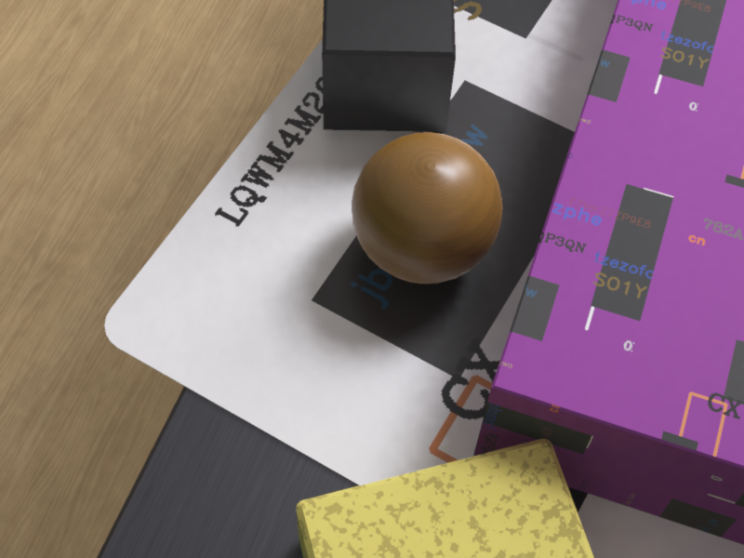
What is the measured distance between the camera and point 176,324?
473mm

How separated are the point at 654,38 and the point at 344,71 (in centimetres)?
11.8

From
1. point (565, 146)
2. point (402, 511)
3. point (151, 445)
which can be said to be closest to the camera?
point (402, 511)

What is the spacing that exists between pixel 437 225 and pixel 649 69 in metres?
0.101

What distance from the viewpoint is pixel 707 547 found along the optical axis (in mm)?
435

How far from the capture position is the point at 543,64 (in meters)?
0.538

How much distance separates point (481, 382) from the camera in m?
0.464

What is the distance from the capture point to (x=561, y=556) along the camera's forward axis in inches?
15.43

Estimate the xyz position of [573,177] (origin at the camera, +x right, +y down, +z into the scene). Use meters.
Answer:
(0.071, -0.036, 0.436)

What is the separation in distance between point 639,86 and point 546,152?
6.7 centimetres

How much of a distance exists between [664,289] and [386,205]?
10.1 cm

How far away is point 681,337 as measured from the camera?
1.333ft

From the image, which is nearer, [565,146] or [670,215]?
[670,215]

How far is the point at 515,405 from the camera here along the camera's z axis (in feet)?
1.319

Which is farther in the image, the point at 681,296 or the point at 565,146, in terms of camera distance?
the point at 565,146

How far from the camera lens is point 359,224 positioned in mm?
456

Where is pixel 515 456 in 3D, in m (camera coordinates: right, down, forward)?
(0.047, 0.058, 0.408)

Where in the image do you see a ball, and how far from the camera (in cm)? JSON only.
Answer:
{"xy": [427, 207], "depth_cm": 43.9}
